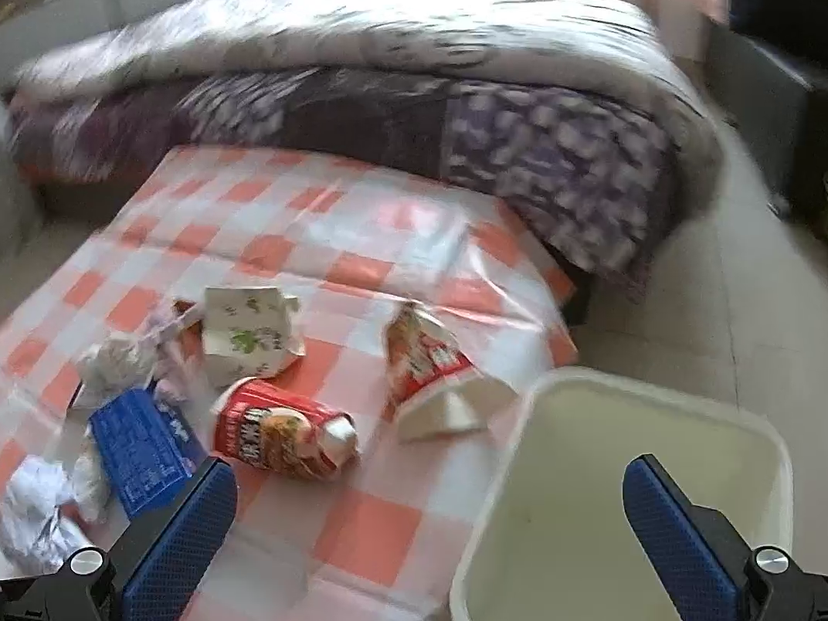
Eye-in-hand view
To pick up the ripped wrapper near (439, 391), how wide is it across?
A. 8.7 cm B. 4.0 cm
A.
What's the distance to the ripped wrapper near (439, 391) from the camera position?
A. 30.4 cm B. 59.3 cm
A.
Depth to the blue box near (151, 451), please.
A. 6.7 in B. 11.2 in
B.
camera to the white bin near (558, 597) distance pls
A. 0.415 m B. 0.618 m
A.
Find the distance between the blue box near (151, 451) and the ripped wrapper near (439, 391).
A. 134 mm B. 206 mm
B.
